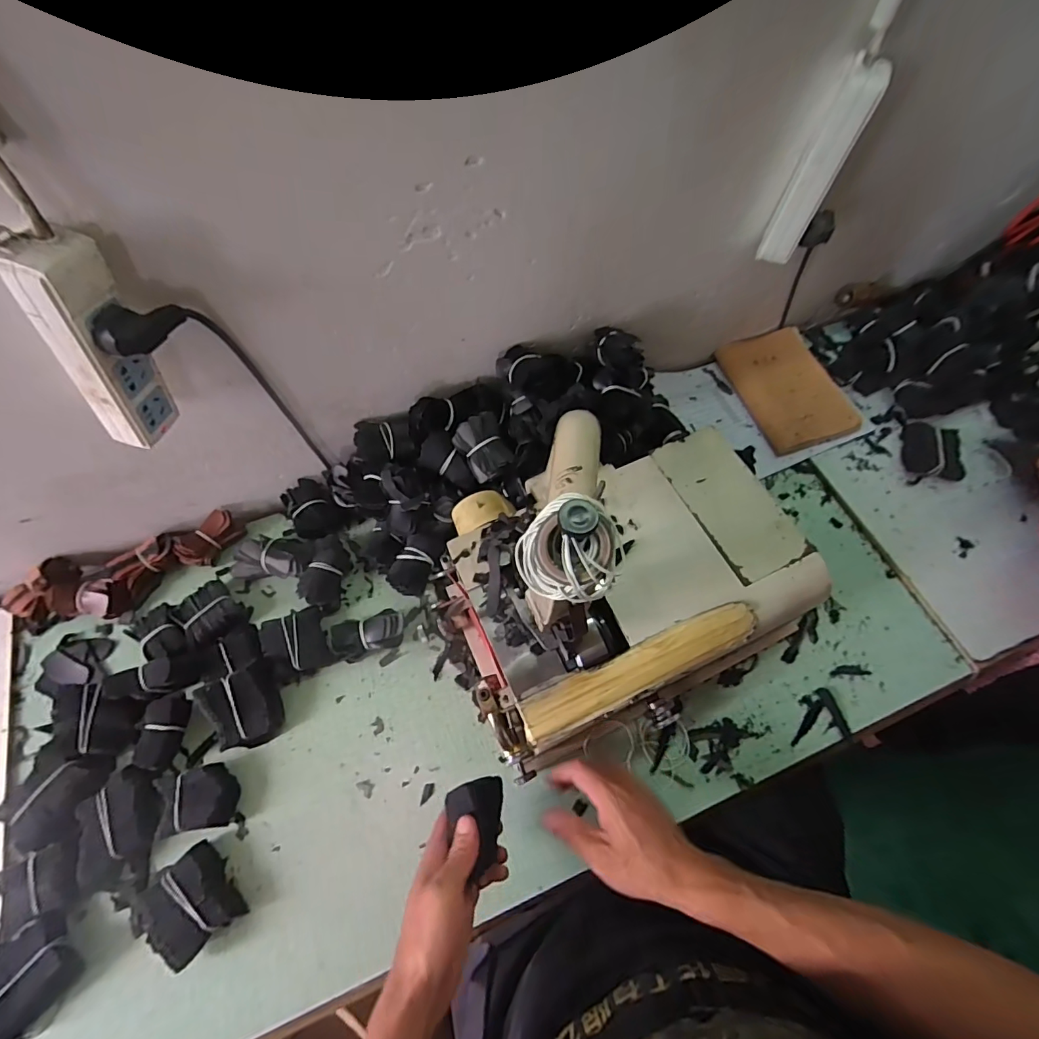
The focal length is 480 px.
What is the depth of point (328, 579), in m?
0.596
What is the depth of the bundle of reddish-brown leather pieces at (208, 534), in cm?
63.4
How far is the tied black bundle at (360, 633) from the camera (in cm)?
57.2
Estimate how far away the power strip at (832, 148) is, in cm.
49.3
